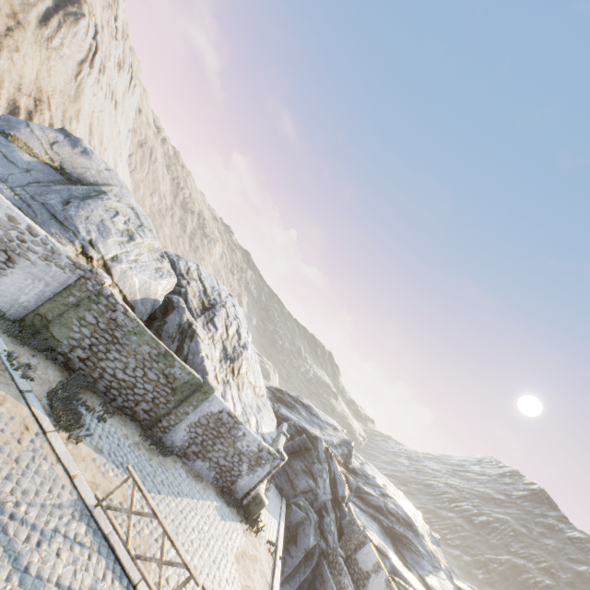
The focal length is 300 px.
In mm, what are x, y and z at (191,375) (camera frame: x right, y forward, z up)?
(-4502, 12805, -3501)

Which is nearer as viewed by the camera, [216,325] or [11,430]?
[11,430]

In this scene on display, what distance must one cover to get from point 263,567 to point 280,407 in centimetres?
1803

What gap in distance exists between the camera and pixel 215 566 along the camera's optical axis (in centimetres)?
1024

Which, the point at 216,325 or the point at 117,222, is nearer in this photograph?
the point at 117,222

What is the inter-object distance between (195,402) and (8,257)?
8.41m

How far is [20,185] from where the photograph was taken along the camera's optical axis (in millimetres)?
10742

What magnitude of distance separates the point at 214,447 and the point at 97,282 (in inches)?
351

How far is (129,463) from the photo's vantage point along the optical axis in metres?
10.3

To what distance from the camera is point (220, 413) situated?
13680mm

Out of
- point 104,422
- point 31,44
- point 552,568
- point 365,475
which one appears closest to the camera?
point 104,422

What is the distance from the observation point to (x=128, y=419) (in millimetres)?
12078

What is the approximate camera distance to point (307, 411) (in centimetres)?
3353

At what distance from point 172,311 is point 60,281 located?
5.75 metres

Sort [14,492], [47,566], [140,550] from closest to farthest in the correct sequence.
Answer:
1. [47,566]
2. [14,492]
3. [140,550]

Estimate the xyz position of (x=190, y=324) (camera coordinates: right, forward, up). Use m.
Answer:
(-5.64, 15.91, -1.62)

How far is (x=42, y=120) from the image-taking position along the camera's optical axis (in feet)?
79.0

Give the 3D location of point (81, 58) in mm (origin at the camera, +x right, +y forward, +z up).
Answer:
(-21025, 29062, 23295)

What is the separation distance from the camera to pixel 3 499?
6176 millimetres

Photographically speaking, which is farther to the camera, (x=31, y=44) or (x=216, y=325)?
(x=31, y=44)

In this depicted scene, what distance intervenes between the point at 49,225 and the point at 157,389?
741cm

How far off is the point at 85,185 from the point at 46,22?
24.1 m

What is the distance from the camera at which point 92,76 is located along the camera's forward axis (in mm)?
31188
